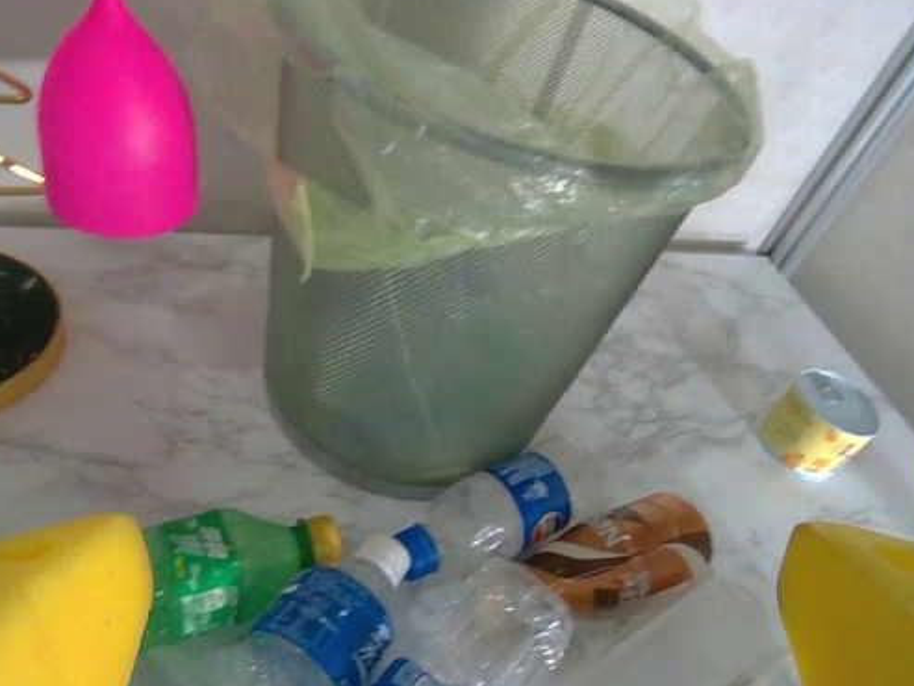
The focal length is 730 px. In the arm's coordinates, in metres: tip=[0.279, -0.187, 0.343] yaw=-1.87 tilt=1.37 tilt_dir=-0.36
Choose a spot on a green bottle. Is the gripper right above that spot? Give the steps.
Green bottle: pixel (221, 573)
Going straight down, the gripper lands: below the image
Offset right in the image ≈ -0.045 m
Offset up in the image ≈ 0.137 m
Image right, in the arm's axes = (cos(yaw), sin(yaw)) = (cos(-1.87), sin(-1.87)) = (-0.295, -0.956)
Image up, in the arm's axes = (-sin(yaw), cos(yaw)) = (0.956, -0.295)
Move = offset right × image right + offset up × image up = -0.045 × (-0.295, -0.956) + 0.137 × (0.956, -0.295) = (0.144, 0.003) m
New position = tip + move = (0.279, -0.187) + (0.144, 0.003) = (0.423, -0.184) m
Length of the move = √(0.144² + 0.003²) = 0.144 m
Lined up (within 0.02 m)? 0.144 ≥ 0.02, so no
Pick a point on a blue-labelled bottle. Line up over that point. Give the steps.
Blue-labelled bottle: pixel (332, 633)
Going straight down, the gripper lands: below the image
Offset right in the image ≈ 0.014 m
Offset up in the image ≈ 0.113 m
Image right, in the arm's axes = (cos(yaw), sin(yaw)) = (cos(-1.87), sin(-1.87)) = (-0.295, -0.956)
Image up, in the arm's axes = (-sin(yaw), cos(yaw)) = (0.956, -0.295)
Move = offset right × image right + offset up × image up = 0.014 × (-0.295, -0.956) + 0.113 × (0.956, -0.295) = (0.104, -0.047) m
New position = tip + move = (0.279, -0.187) + (0.104, -0.047) = (0.383, -0.234) m
Length of the move = √(0.104² + (-0.047)²) = 0.114 m
Lined up before the move (within 0.02 m)? 0.114 ≥ 0.02, so no
